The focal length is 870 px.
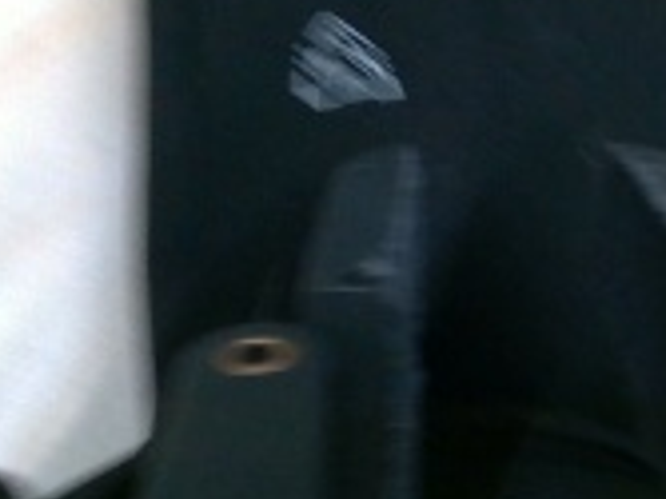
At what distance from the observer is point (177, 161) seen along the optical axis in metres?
0.14

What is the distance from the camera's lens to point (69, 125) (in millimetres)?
164

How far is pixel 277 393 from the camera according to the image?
0.220ft

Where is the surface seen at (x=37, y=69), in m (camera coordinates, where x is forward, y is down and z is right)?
(0.168, -0.034, -0.055)

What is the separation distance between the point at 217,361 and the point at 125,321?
8.6 centimetres

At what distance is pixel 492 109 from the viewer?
5.45 inches

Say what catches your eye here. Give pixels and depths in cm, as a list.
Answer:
- glove (432, 25): 14.8 cm

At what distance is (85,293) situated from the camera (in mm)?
154

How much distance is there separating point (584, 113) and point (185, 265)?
0.07m

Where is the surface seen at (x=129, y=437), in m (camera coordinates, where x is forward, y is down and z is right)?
(0.146, 0.029, -0.032)

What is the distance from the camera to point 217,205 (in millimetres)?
132

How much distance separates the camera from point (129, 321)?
15.3 cm

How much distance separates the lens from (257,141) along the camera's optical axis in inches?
5.35

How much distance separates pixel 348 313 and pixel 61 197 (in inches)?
3.85
